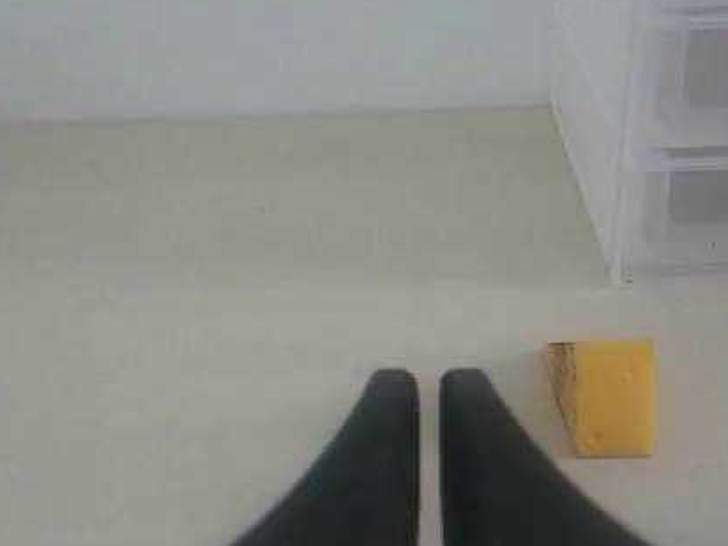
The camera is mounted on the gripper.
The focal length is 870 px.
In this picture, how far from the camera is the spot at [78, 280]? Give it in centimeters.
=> About 51.6 cm
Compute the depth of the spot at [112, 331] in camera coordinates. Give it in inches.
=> About 18.6 in
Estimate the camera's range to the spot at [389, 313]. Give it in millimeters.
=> About 464 mm
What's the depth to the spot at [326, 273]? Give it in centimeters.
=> About 50.3 cm
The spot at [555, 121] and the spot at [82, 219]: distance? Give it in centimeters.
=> About 34.1 cm
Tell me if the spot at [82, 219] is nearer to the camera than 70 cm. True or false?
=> True
